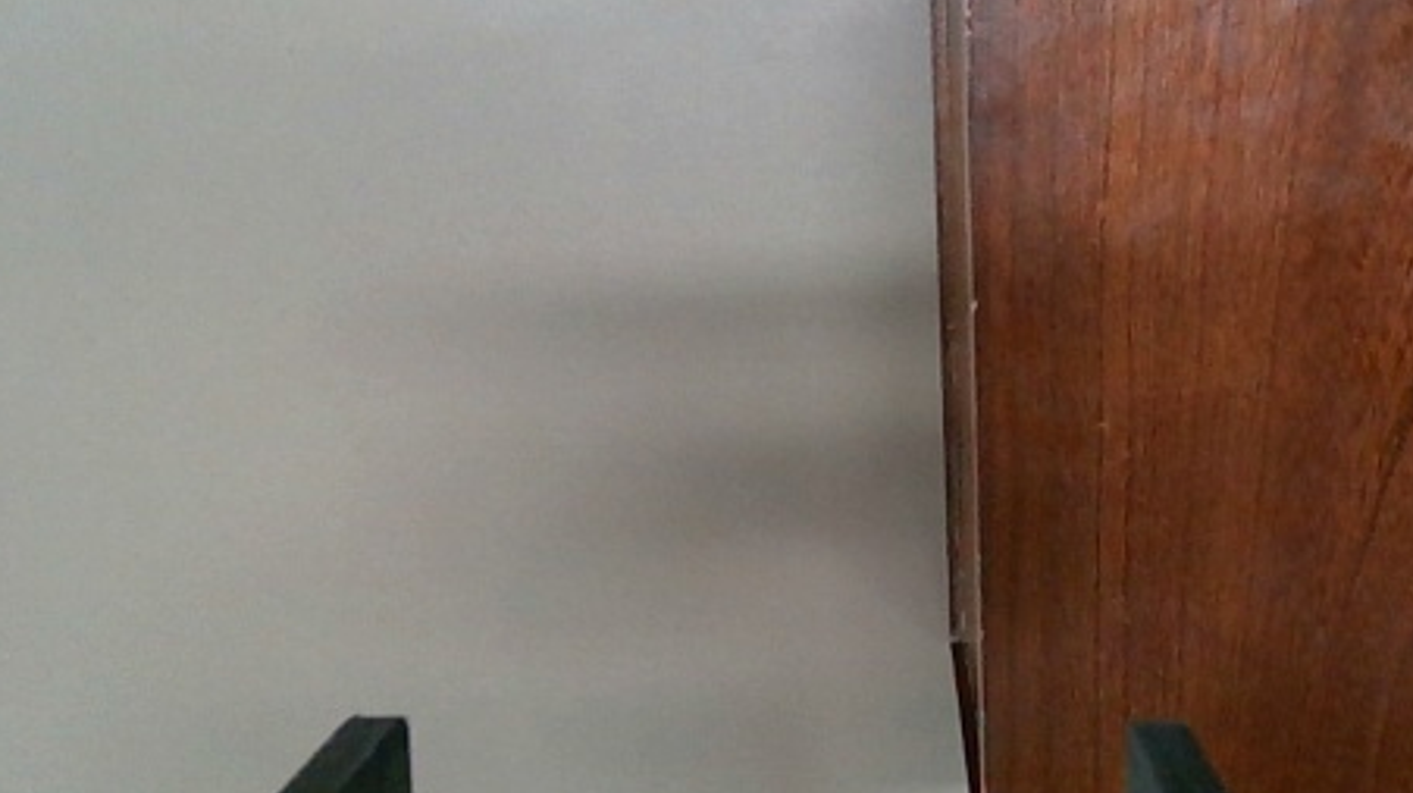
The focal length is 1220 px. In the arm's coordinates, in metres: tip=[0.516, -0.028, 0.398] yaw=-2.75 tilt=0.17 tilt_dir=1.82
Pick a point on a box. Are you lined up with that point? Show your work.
Box: pixel (1386, 405)
Going straight down, the gripper lands at: (843, 198)
Error right in the image ≈ 0.165 m
Error up in the image ≈ -0.027 m
Image right, in the arm's axes = (cos(yaw), sin(yaw)) = (cos(-2.75), sin(-2.75)) = (-0.924, -0.382)
Image up, in the arm's axes = (-sin(yaw), cos(yaw)) = (0.382, -0.924)
Move = error right × image right + error up × image up = 0.165 × (-0.924, -0.382) + (-0.027) × (0.382, -0.924) = (-0.163, -0.038) m
Target = tip + move = (0.516, -0.028) + (-0.163, -0.038) = (0.353, -0.066) m
Distance to move = √((-0.163)² + (-0.038)²) = 0.167 m
Lined up (within 0.02 m)? 0.167 ≥ 0.02, so no
